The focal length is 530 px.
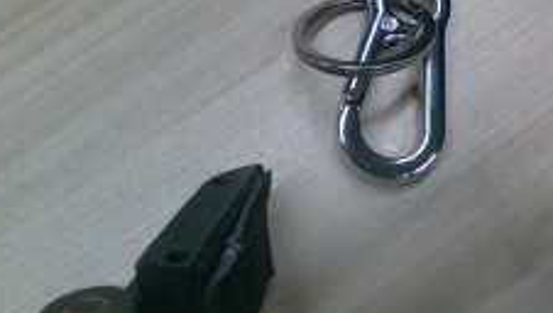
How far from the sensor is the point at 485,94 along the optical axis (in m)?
0.12

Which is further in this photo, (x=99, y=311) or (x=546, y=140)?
(x=546, y=140)

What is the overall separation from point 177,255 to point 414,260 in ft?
0.19

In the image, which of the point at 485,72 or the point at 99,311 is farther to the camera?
the point at 485,72

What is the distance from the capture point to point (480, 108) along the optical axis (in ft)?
0.38

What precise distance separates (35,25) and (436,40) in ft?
0.29

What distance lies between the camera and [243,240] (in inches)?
3.17

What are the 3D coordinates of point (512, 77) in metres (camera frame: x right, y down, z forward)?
(0.055, -0.019, 0.116)

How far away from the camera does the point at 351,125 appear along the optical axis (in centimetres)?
11.4

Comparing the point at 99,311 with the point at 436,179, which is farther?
the point at 436,179

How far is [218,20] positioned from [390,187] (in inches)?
2.12

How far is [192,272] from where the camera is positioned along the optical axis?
0.07 metres

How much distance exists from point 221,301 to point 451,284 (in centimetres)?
5.7

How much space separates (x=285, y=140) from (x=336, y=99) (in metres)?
0.01

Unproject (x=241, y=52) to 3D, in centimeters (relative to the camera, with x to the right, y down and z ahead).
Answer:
(-0.7, -2.3, 12.3)

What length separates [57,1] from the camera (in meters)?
0.13

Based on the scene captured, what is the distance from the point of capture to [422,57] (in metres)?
0.11

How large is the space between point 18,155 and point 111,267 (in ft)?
0.10

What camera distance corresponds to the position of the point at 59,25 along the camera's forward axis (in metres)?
0.13

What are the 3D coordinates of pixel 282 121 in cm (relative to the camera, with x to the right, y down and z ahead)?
(0.2, -0.8, 11.8)

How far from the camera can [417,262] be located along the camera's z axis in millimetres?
109
